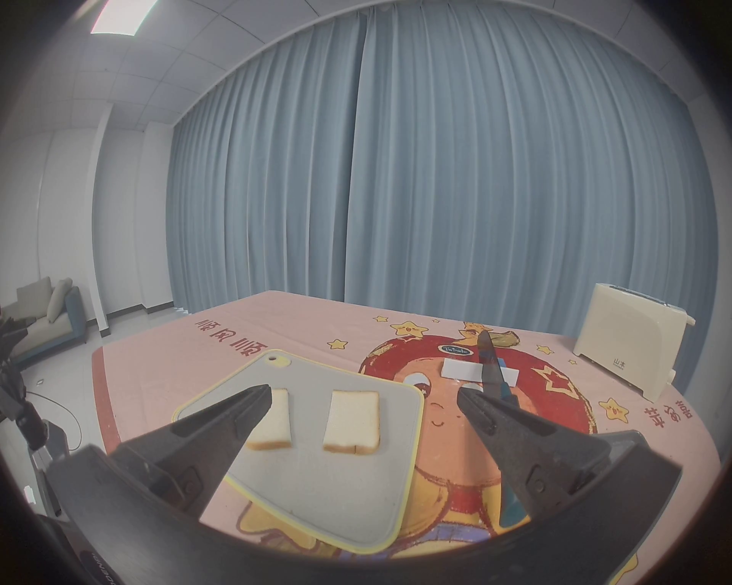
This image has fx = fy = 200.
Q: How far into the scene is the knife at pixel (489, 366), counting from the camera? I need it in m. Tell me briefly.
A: The knife at pixel (489, 366) has a depth from the camera of 0.218 m.
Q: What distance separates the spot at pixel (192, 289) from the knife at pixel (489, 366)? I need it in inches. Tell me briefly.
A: Going straight from the spot at pixel (192, 289) to the knife at pixel (489, 366) covers 111.1 in.
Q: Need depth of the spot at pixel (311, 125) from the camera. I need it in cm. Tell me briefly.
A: The spot at pixel (311, 125) lies at roughly 98.0 cm from the camera.
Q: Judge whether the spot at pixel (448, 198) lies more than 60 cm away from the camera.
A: Yep.
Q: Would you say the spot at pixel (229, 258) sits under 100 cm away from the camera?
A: Nope.
